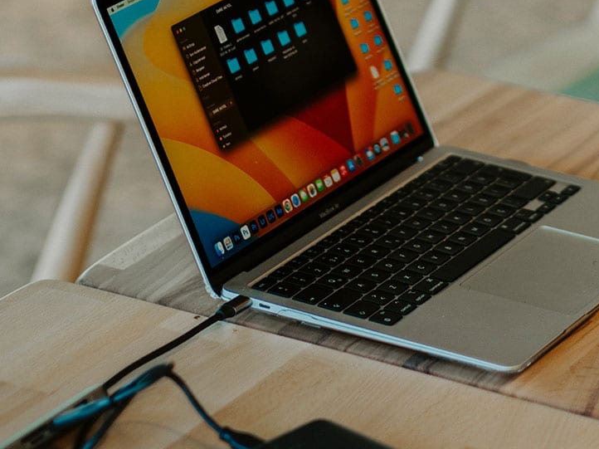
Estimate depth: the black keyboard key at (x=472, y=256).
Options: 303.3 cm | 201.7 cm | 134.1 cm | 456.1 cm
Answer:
134.1 cm
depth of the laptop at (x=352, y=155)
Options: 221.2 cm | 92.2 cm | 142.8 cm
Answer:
142.8 cm
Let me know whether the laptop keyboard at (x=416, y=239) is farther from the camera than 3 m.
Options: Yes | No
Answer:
No
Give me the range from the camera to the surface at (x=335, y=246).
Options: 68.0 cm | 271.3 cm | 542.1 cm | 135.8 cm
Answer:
135.8 cm
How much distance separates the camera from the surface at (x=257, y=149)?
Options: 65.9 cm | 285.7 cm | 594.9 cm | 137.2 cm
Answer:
137.2 cm
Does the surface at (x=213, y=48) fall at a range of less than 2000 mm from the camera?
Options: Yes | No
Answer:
Yes
